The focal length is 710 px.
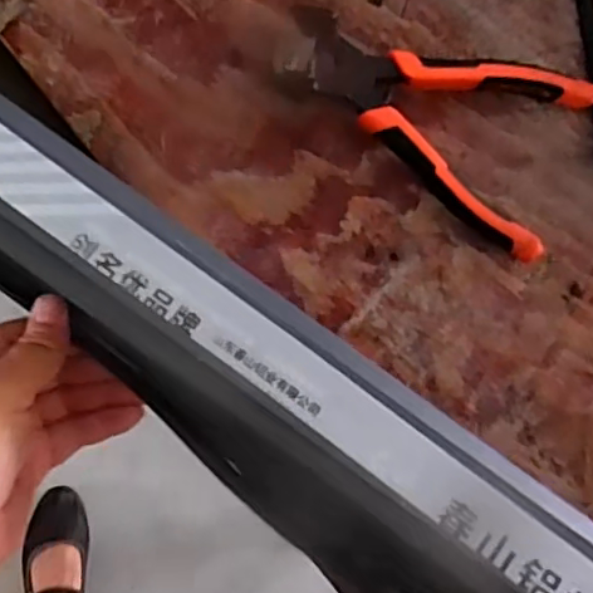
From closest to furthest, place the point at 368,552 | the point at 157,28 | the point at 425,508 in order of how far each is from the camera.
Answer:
the point at 425,508 < the point at 368,552 < the point at 157,28

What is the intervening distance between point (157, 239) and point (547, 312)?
0.696 ft

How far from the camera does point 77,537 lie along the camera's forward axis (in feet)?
3.36

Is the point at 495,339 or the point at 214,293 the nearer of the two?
the point at 214,293

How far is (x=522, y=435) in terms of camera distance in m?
0.36

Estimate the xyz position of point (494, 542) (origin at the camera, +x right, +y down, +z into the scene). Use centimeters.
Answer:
(7.5, 9.3, 26.8)

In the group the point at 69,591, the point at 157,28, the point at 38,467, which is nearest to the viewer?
the point at 38,467

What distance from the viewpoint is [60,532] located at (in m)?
1.03

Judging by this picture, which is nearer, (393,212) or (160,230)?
(160,230)

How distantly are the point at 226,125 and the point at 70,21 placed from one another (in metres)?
0.10

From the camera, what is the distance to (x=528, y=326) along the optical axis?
0.37m

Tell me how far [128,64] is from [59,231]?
138mm

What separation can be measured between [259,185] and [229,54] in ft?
0.24

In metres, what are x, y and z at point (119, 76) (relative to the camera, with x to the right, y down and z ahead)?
(-0.094, -0.117, 0.376)

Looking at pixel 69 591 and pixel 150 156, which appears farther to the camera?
pixel 69 591

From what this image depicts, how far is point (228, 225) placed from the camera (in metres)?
0.37

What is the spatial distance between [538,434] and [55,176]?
264mm

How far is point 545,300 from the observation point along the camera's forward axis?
0.38 metres

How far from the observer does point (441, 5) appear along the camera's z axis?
392 millimetres

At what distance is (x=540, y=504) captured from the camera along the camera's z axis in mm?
273

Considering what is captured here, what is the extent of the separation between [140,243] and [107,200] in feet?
0.07

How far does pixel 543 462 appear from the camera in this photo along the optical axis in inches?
14.31

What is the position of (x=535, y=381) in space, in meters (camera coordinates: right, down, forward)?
(0.125, 0.044, 0.369)
